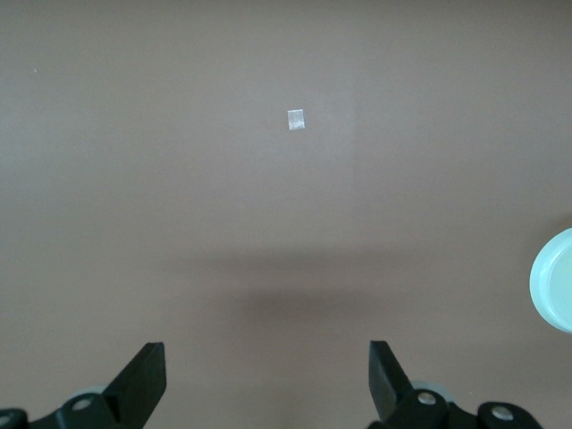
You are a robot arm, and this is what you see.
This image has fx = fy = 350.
- From where this photo was taken, how far away is the spot at (111, 407)? (Unit: millimetres)
- About 110 mm
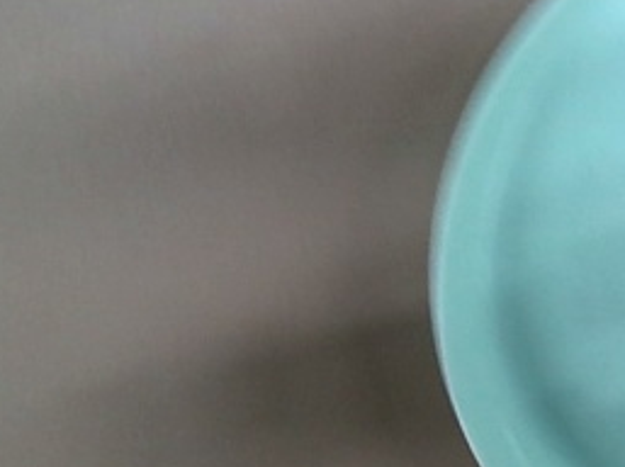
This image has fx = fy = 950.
- From where this photo was taken, how far away is the spot at (475, 458)? (Unit: millimetres)
- About 232 mm
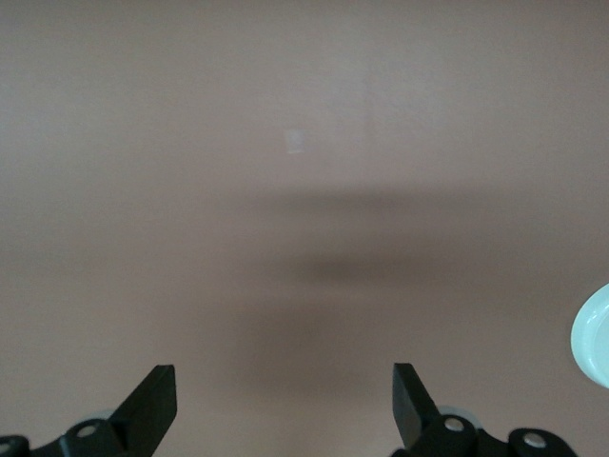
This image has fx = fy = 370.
- From where this photo was taken, how far away is the spot at (339, 140)? (Unit: millimetres)
- About 476 mm
